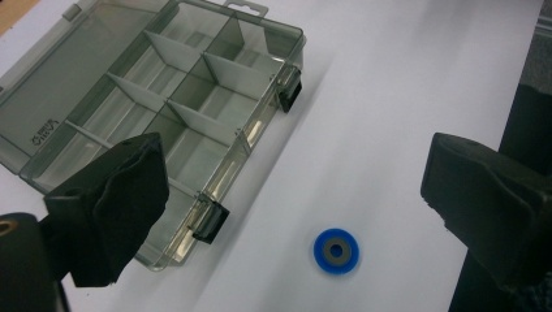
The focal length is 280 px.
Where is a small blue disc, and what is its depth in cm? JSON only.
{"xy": [336, 247], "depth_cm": 18.8}
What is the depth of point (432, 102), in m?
0.227
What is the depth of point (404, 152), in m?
0.213
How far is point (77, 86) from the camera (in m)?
0.274
